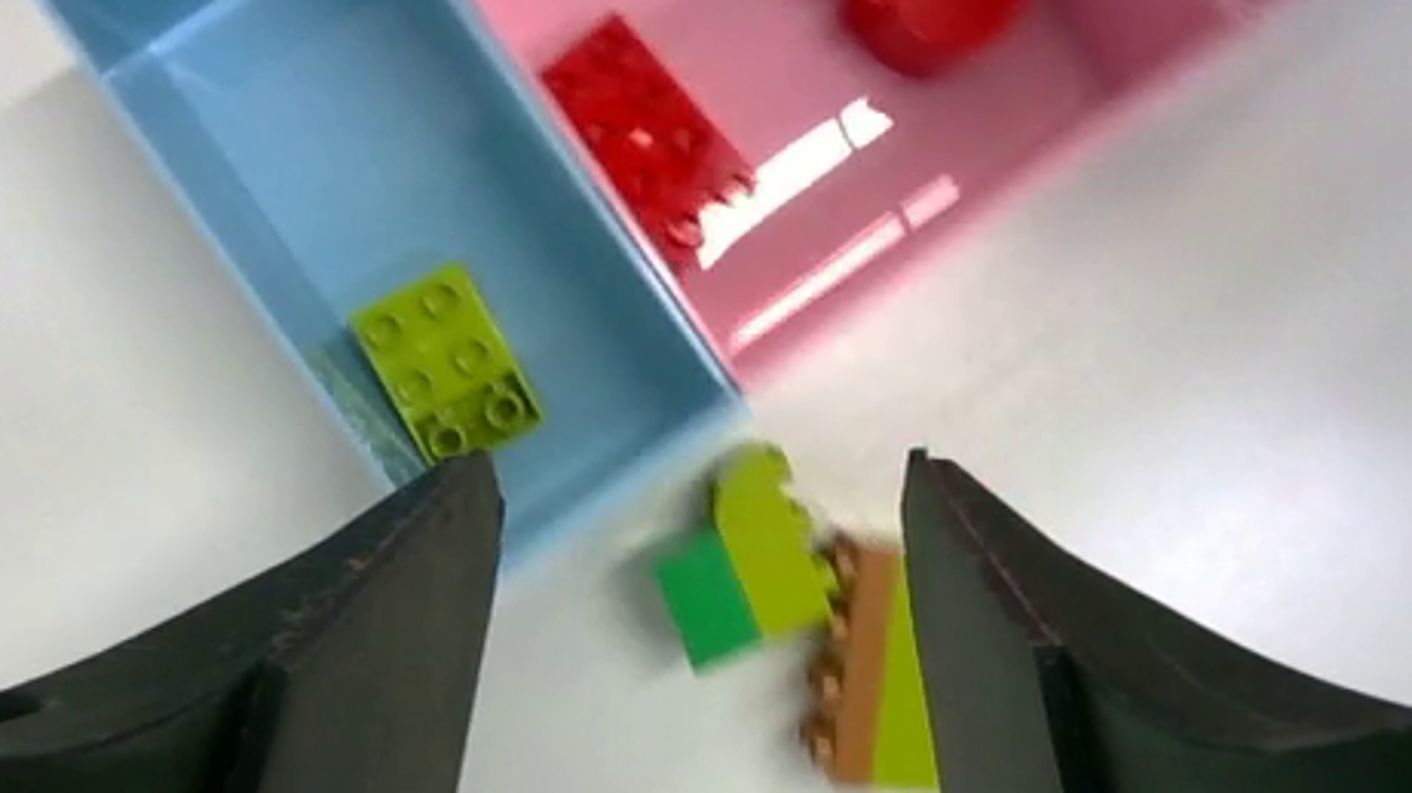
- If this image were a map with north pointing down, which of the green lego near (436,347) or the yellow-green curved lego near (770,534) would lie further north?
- The yellow-green curved lego.
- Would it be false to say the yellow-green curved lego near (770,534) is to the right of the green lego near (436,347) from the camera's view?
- No.
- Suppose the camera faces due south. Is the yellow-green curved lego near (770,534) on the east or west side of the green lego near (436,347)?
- West.
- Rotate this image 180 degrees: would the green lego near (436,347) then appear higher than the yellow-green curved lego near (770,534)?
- No.
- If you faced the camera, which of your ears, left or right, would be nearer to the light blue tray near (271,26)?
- Right.
